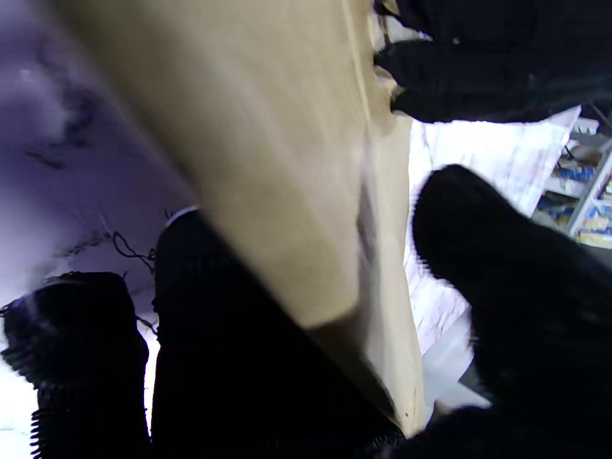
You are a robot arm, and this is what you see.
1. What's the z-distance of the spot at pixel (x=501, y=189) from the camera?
18.9in
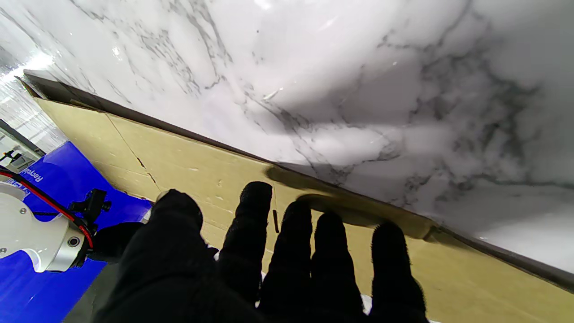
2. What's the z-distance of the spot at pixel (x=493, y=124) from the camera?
3.1in
